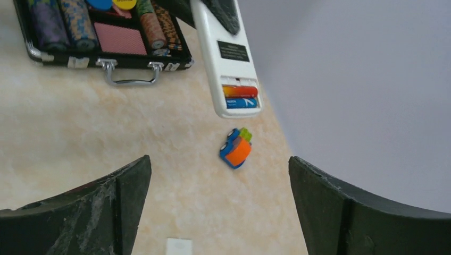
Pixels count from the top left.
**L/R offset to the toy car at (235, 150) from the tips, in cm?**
2.6 centimetres to the right.

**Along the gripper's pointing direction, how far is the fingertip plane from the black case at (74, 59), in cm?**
Roughly 23.4 centimetres.

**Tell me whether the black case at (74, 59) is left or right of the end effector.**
Left.

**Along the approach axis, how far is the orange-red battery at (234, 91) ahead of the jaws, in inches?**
Roughly 2.9 inches.

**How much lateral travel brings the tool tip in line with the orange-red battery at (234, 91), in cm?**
1.2 centimetres to the right.

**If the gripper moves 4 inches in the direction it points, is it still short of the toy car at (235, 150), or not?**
Yes.

